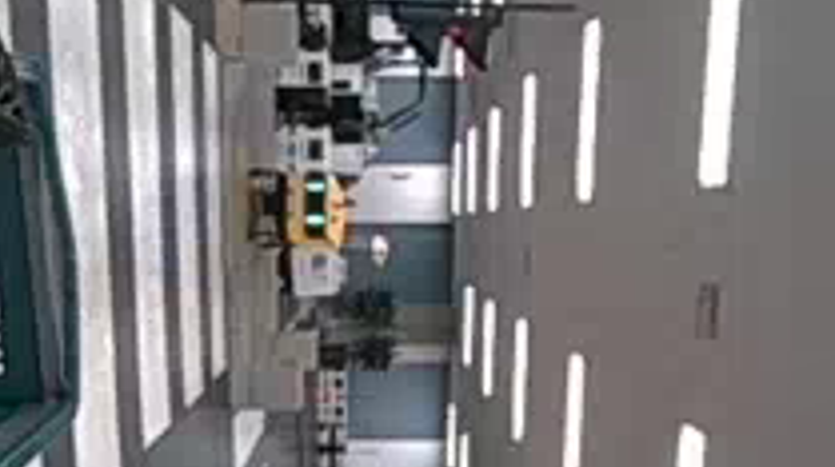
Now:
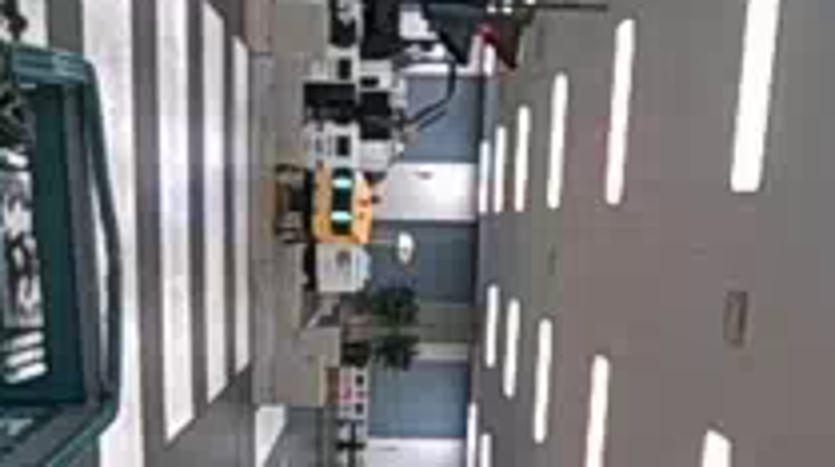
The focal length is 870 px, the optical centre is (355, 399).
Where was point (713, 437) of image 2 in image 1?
[688, 431]
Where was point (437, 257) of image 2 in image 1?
[412, 258]
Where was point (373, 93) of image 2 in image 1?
[345, 97]
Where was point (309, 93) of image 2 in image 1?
[281, 98]
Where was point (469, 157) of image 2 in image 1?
[442, 159]
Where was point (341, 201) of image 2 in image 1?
[315, 204]
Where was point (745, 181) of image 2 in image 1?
[712, 177]
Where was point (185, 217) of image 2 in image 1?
[158, 223]
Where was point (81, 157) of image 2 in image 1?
[33, 157]
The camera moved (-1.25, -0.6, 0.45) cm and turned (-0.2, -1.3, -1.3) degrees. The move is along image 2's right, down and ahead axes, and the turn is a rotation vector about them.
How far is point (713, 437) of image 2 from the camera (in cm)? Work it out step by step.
Match in image 1: (688, 431)
Lens distortion: small
Without the rotation = (688, 431) rotated by (0.2, 1.3, 1.3) degrees = (710, 436)
Disparity in x = 710 - 713 = -3 px, too small to triangulate
Depth: about 423.5 cm
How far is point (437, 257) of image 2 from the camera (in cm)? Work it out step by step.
Match in image 1: (412, 258)
Lens distortion: small
Without the rotation = (412, 258) rotated by (0.2, 1.3, 1.3) degrees = (435, 256)
Disparity in x = 435 - 437 = -2 px, too small to triangulate
Depth: about 1094.1 cm
